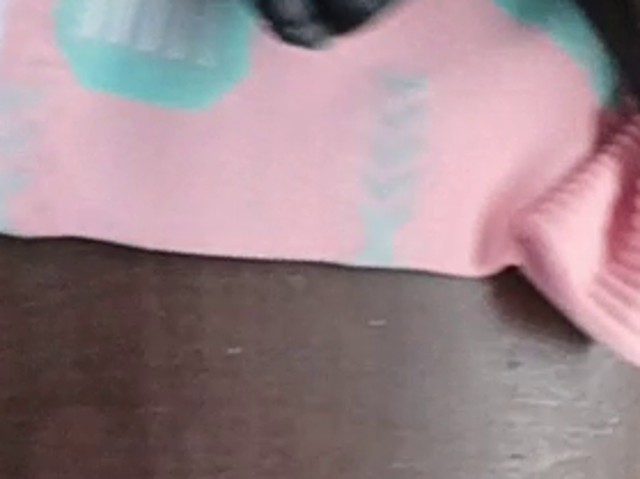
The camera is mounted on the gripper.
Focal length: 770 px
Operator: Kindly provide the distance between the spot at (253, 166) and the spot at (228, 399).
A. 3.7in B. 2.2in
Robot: B.
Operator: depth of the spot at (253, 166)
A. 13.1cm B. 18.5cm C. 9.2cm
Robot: B.
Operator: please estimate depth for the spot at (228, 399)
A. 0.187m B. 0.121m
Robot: A.
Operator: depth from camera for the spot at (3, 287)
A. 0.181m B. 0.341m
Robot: A.
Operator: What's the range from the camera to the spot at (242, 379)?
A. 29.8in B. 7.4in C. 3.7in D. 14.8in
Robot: B.
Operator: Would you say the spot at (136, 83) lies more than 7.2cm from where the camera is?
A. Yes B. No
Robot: A.
